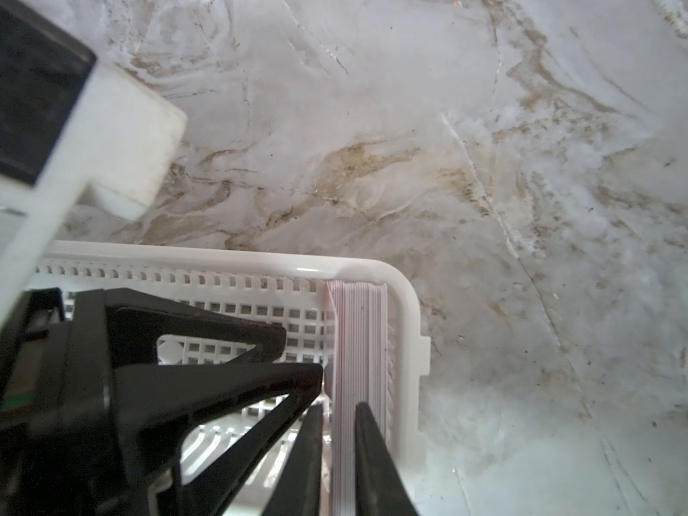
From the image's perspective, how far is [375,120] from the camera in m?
0.175

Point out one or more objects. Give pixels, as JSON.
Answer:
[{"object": "white basket", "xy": [200, 257]}]

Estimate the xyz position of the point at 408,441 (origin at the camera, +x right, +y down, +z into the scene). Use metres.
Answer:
(0.024, 0.064, 0.109)

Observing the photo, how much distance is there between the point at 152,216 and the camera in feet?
0.599

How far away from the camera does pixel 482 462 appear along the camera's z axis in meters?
0.149

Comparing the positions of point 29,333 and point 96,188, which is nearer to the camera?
point 96,188

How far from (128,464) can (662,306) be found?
227 millimetres

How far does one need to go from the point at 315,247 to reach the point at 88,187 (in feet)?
0.369

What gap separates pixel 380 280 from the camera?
12.2 cm

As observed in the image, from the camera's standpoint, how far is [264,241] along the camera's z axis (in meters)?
0.173

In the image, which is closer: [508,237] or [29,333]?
[29,333]

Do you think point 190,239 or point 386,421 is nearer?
point 386,421

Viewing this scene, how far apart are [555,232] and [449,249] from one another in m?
0.056

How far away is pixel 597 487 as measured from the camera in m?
0.143

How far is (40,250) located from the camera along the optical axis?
63mm

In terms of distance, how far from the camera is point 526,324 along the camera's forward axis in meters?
0.154

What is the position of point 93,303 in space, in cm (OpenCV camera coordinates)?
(-9.2, 1.6, 10.5)

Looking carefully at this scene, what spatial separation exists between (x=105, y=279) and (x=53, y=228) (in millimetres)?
141
